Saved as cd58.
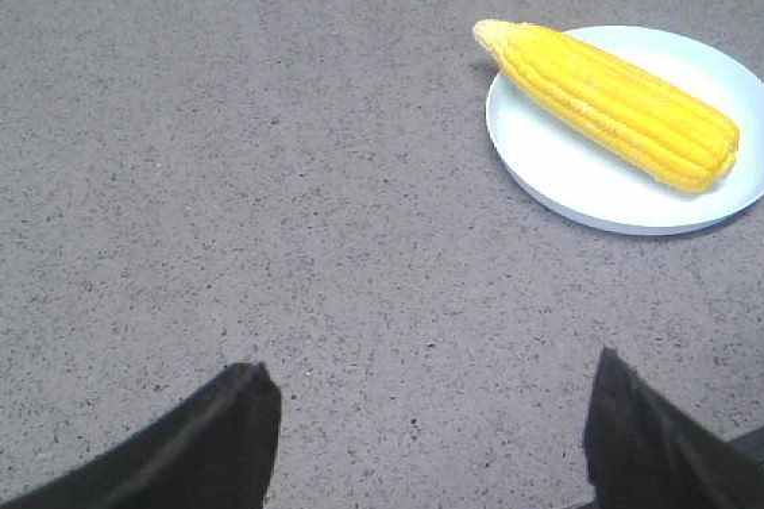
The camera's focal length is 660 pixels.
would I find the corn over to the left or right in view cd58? Right.
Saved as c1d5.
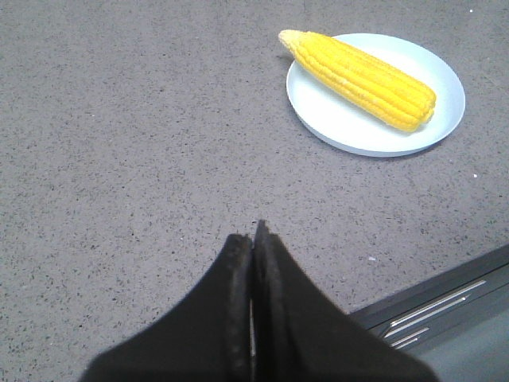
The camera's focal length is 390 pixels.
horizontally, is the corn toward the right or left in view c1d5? Right.
